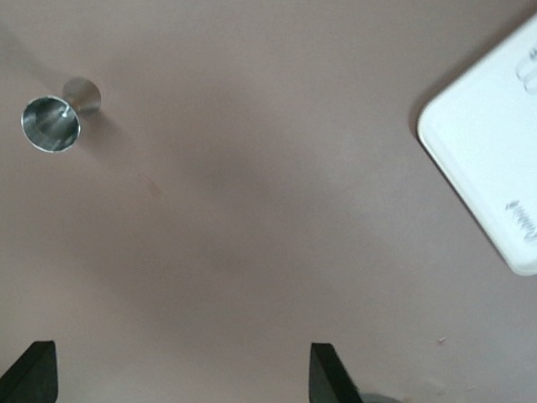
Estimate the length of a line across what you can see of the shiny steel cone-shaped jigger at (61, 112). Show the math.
Actual size: about 4.0 cm
Edge pixels: (52, 96), (76, 137)
Size in pixels = sqrt((76 - 52)^2 + (137 - 96)^2) = 48 px
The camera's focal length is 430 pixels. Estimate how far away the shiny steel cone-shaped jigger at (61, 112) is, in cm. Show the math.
Distance from the camera = focal length * actual size / size in pixels = 430 * 4.0 / 48 = 35.8 cm
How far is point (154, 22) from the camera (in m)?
0.43
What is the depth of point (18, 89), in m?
0.45
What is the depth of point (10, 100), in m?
0.46
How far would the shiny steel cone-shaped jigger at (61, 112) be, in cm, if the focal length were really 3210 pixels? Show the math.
Distance from the camera = focal length * actual size / size in pixels = 3210 * 4.0 / 48 = 267.5 cm
